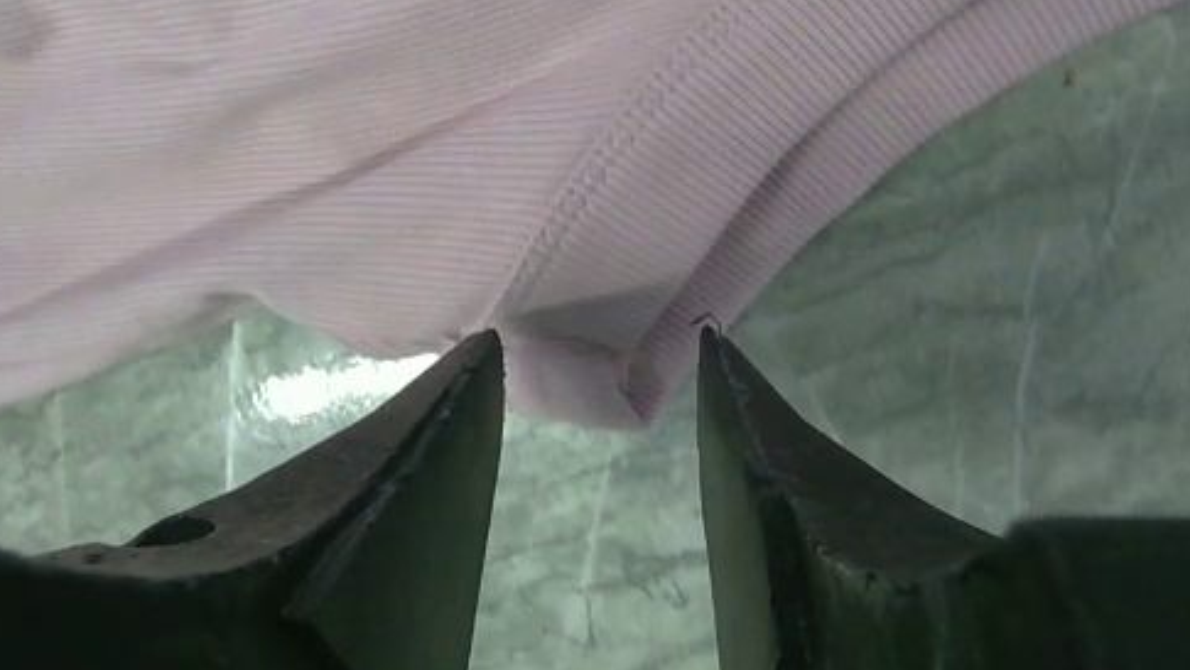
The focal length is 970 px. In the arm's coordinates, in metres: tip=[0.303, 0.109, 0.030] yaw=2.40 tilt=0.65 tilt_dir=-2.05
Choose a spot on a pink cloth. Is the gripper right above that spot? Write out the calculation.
Pink cloth: pixel (406, 1)
Where the gripper would land: (613, 334)
Gap right in the image: about -0.032 m
Gap up in the image: about 0.054 m
Image right, in the arm's axes = (cos(yaw), sin(yaw)) = (cos(2.40), sin(2.40)) = (-0.737, 0.675)
Image up, in the arm's axes = (-sin(yaw), cos(yaw)) = (-0.675, -0.737)
Move = gap right * image right + gap up * image up = -0.032 * (-0.737, 0.675) + 0.054 * (-0.675, -0.737) = (-0.013, -0.061) m
New position = tip + move = (0.303, 0.109) + (-0.013, -0.061) = (0.290, 0.048) m
Length of the move = sqrt((-0.013)^2 + (-0.061)^2) = 0.062 m
Lined up (within 0.02 m)? 0.062 >= 0.02, so no
